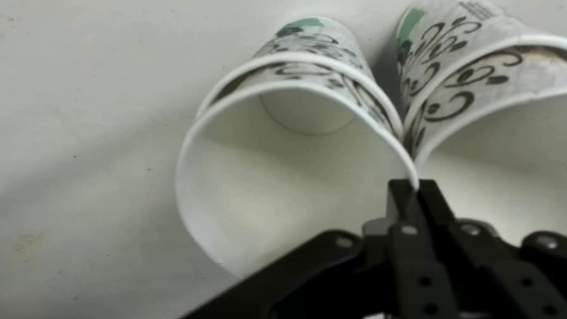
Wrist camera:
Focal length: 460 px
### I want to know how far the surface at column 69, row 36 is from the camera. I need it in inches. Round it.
11 inches or so.

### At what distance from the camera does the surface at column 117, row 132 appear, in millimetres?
Roughly 322 millimetres.

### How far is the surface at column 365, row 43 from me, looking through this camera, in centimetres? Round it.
28 centimetres or so.

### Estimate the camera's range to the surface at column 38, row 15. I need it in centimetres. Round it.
Close to 28 centimetres.

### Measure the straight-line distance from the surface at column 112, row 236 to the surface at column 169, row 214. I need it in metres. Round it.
About 0.05 metres.

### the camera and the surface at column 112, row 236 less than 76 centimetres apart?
yes

